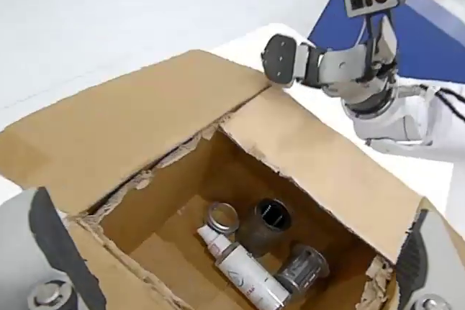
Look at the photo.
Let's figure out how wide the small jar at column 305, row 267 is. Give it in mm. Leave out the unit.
45
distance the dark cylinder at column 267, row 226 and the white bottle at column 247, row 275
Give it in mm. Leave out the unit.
62
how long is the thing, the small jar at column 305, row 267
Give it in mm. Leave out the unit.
67
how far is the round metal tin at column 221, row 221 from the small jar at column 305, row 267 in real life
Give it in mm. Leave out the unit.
123
